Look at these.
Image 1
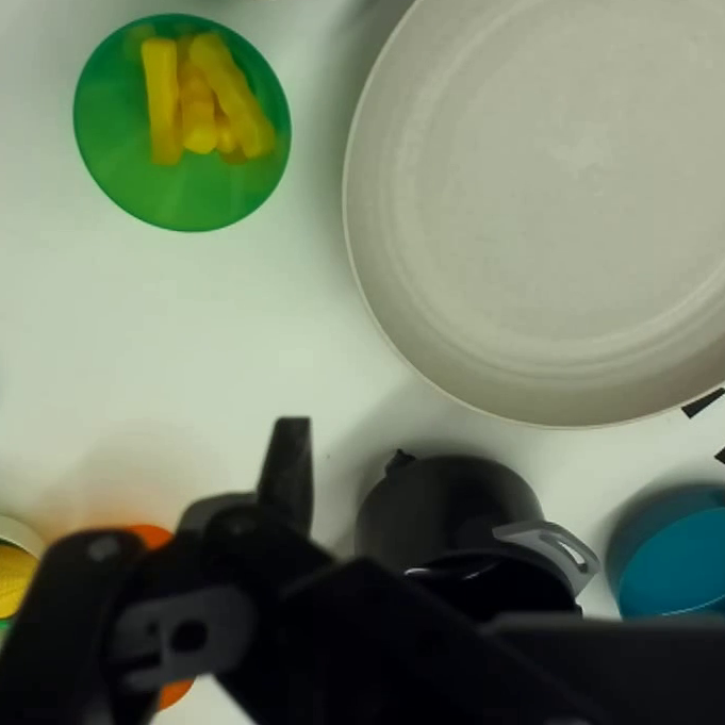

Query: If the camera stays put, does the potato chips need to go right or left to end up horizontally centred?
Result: Right
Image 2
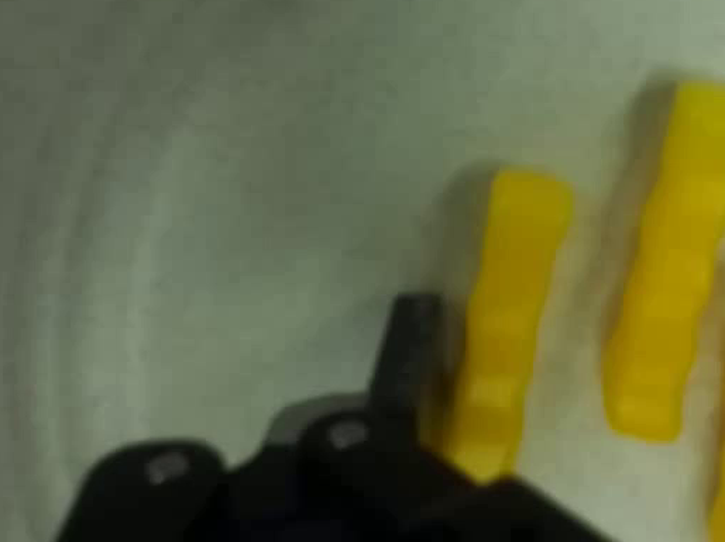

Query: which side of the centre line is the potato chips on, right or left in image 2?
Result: Right
